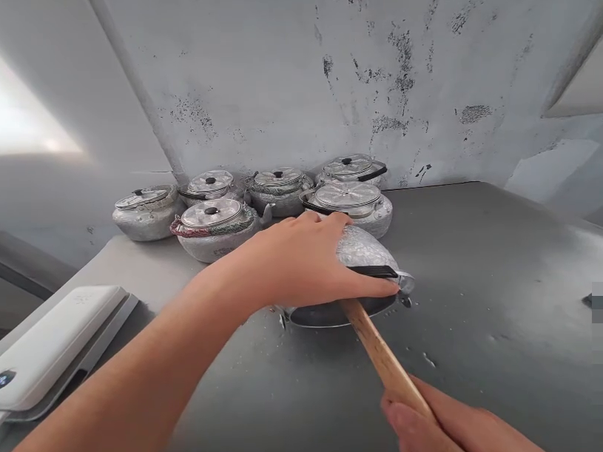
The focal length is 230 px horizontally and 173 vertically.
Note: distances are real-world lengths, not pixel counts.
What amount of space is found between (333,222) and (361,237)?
40mm

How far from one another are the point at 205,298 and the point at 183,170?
533 millimetres

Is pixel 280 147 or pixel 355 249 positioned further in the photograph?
pixel 280 147

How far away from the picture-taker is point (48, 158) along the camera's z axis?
0.480 metres

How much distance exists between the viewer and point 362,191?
382 millimetres

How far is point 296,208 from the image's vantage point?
0.472 m

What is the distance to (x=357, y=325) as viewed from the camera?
0.211 m

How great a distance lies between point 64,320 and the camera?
25.1cm

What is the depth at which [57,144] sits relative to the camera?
459 millimetres

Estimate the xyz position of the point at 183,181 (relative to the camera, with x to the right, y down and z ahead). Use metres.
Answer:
(-0.304, -0.152, 0.569)

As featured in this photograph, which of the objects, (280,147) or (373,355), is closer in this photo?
(373,355)

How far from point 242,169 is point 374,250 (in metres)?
0.450

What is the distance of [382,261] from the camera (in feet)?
0.732

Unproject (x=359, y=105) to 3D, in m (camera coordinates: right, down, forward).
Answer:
(0.118, -0.330, 0.471)

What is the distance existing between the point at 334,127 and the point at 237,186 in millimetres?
273

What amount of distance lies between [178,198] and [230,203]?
166 millimetres

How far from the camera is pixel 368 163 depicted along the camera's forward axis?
1.578ft

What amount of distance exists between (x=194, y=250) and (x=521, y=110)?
0.738 m

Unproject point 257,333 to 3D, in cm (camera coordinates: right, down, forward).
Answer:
(-5.3, 16.9, 28.4)

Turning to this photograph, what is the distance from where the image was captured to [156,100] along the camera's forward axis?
16.57 inches
